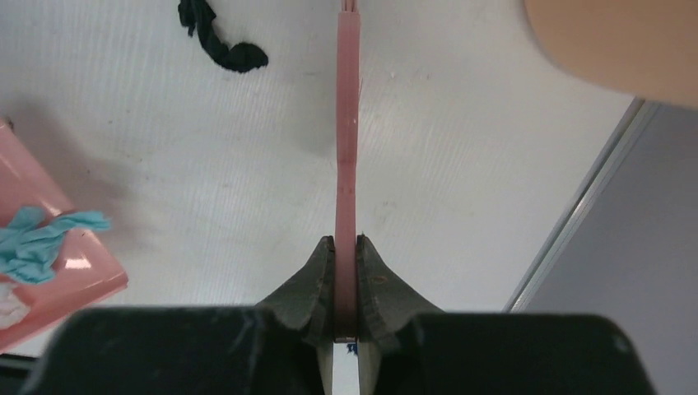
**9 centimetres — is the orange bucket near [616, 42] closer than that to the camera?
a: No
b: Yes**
a

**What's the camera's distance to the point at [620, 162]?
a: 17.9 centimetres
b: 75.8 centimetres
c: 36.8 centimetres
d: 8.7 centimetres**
c

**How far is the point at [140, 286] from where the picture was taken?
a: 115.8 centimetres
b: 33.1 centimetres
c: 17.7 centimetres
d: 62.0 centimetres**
b

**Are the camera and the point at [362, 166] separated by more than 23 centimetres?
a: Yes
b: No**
a

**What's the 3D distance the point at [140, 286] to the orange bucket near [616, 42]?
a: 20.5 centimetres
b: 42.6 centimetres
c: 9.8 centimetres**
b

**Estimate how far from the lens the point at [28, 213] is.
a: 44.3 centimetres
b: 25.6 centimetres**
b

